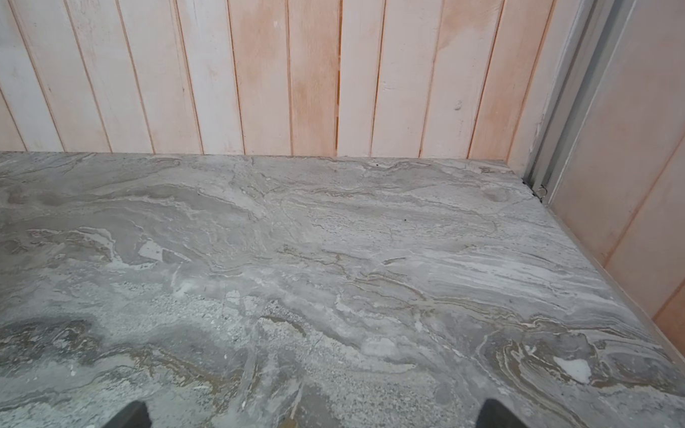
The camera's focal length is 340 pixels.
(1) Depth reading at the surface at [385, 65]? Use mm. Just the number.
Solution: 444
(2) Need to know if the surface at [88, 218] is further from the camera than the surface at [46, 388]. Answer yes or no.
Solution: Yes.
(3) does the surface at [379, 176] exceed 230 millimeters in distance from the camera
Answer yes or no.
Solution: Yes.
(4) In terms of distance to the camera, which is greater: the surface at [611, 314] or the surface at [334, 28]?
Solution: surface at [334, 28]
(5) What is the distance between the surface at [334, 28] and the surface at [46, 388], measured point to point? Use mm. Just the number.
Solution: 433
(6) How far from the camera would you say the surface at [641, 342] is? Use mm. Just the number.
Solution: 259
(7) Between the surface at [641, 342] and the surface at [385, 65], what's the distance? Use mm. Just the number.
Solution: 360
